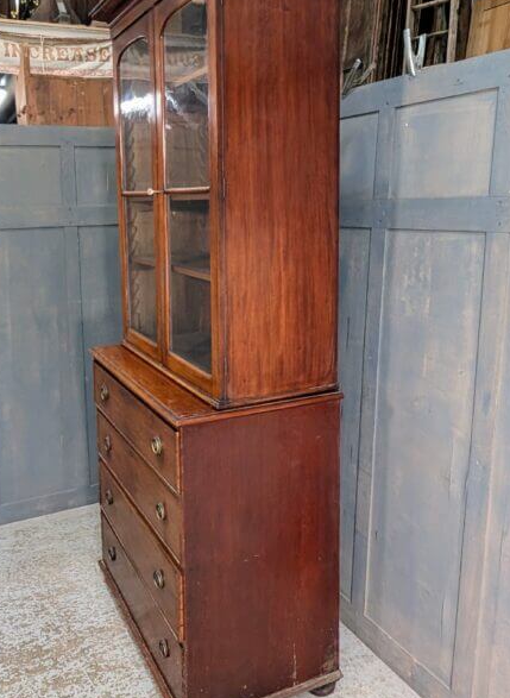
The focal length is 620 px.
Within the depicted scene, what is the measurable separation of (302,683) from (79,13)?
12.9ft

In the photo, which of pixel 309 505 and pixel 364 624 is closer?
pixel 309 505

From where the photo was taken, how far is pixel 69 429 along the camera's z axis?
2959mm

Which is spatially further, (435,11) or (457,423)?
(435,11)

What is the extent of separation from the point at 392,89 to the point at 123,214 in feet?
3.34

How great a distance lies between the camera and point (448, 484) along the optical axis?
5.64 ft

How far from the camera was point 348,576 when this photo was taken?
2.16 metres

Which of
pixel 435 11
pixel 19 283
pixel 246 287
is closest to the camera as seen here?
pixel 246 287

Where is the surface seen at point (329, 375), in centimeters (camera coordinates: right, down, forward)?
(20, 7, 172)

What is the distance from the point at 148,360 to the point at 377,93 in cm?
109

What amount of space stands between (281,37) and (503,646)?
159cm

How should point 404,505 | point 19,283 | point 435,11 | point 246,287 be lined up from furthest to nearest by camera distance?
1. point 19,283
2. point 435,11
3. point 404,505
4. point 246,287

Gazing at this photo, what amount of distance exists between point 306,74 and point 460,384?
2.91 ft

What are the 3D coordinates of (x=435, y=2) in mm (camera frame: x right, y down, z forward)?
(624, -1196, 2090)

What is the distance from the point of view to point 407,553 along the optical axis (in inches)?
74.1

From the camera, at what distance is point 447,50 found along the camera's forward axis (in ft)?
6.84

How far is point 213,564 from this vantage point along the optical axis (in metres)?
1.67

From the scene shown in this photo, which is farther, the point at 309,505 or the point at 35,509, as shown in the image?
the point at 35,509

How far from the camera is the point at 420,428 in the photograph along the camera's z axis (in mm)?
1794

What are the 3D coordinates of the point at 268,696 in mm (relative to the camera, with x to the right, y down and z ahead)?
(34, 974, 1813)

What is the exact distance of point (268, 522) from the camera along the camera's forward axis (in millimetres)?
1724

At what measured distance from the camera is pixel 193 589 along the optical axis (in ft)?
5.44

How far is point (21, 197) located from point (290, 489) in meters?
1.79
